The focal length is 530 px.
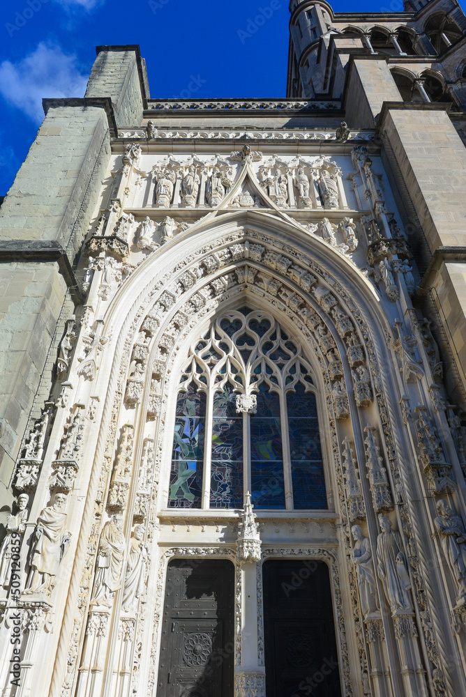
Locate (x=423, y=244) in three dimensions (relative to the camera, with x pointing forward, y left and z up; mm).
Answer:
(9508, -3424, 1866)

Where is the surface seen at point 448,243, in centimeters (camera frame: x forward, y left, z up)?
(857, -349, 170)

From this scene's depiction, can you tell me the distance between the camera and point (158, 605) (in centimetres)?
729

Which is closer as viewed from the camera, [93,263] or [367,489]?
[367,489]

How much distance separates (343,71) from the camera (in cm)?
1630

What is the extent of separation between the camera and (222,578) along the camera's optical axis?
7.70 metres

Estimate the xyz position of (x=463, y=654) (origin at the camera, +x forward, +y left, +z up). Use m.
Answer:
(5.78, -2.52, -3.36)

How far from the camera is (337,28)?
1983 cm

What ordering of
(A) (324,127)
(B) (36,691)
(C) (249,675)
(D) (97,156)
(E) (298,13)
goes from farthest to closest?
(E) (298,13) > (A) (324,127) > (D) (97,156) > (C) (249,675) > (B) (36,691)

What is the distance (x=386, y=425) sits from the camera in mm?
7738

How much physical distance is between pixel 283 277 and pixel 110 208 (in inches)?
143

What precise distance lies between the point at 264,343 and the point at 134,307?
8.69 ft

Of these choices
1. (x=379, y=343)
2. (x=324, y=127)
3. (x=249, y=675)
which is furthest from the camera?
(x=324, y=127)

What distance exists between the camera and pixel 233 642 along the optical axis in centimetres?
716

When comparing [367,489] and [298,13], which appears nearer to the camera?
[367,489]

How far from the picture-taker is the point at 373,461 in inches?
297

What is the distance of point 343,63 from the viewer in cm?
1669

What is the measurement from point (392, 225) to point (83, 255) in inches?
227

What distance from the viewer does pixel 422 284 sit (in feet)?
28.5

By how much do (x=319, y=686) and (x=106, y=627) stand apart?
288cm

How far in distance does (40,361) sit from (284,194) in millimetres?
6204

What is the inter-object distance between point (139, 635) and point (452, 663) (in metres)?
3.77

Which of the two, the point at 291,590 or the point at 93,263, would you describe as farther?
the point at 93,263
